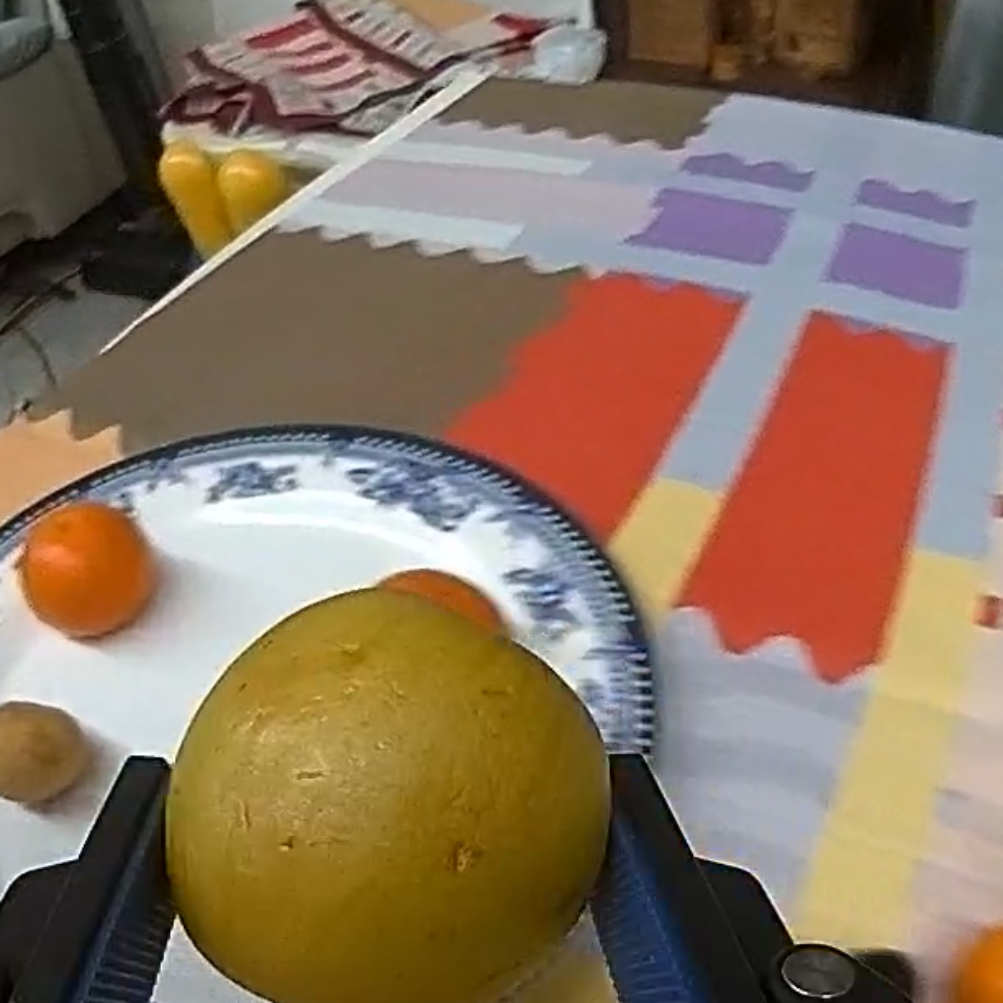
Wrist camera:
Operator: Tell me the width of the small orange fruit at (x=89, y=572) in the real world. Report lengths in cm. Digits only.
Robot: 3.8
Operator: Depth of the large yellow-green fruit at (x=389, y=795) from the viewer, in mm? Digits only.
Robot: 90
